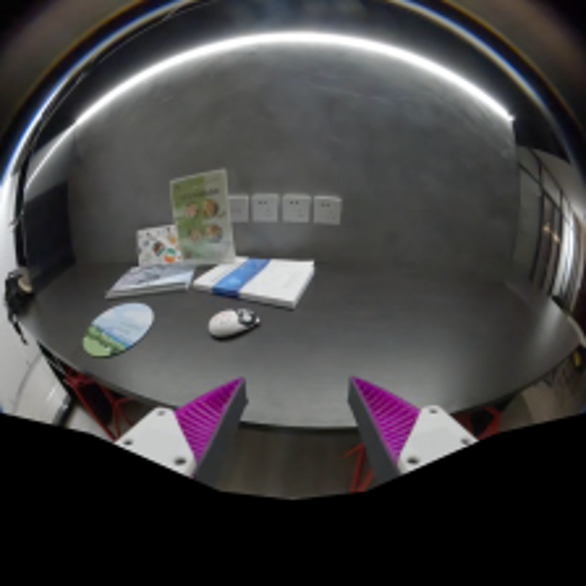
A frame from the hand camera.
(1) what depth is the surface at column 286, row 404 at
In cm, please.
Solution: 30.5
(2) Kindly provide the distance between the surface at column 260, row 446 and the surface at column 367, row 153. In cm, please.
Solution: 156.5
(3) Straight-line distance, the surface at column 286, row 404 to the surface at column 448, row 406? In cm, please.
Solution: 26.5
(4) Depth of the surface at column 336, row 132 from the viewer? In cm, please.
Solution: 59.9
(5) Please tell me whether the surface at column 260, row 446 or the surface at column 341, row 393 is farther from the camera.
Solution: surface at column 260, row 446
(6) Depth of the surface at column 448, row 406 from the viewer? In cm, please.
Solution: 26.8
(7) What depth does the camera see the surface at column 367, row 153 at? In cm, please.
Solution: 62.3
